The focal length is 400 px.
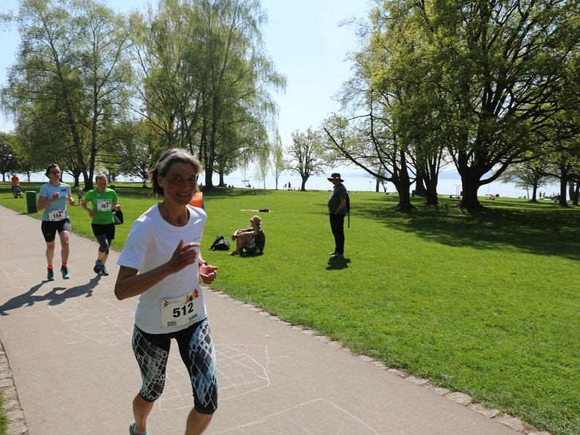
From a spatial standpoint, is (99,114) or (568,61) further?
(99,114)

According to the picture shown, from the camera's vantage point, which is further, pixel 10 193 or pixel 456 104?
pixel 10 193

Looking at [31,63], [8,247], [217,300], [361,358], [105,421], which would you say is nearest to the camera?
[105,421]

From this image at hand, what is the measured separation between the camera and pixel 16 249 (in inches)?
408

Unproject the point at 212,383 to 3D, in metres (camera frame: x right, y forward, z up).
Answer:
(-0.48, 2.42, -1.03)

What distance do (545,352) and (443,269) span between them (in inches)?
193

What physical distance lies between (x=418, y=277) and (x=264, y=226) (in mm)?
9562

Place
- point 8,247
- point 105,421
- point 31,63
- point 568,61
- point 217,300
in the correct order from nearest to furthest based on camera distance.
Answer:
point 105,421 → point 217,300 → point 8,247 → point 568,61 → point 31,63

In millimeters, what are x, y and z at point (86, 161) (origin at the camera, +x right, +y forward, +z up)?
(-22798, 44105, 6180)

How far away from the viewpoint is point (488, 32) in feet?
75.9

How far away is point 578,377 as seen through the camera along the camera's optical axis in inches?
166

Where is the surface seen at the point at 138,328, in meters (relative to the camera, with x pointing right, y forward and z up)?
(-0.97, 2.48, -0.71)

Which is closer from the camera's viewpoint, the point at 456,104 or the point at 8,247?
the point at 8,247

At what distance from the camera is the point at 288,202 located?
33.5 m

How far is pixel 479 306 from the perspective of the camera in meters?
6.67

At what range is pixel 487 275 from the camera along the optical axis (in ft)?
30.2

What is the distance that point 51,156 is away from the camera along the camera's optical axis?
3702 cm

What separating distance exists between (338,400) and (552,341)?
3329mm

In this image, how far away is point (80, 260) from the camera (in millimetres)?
9257

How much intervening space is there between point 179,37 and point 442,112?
2512 centimetres

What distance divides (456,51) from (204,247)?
17.3 m

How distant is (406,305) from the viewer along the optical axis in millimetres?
6603

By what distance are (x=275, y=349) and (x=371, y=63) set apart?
27.2 metres
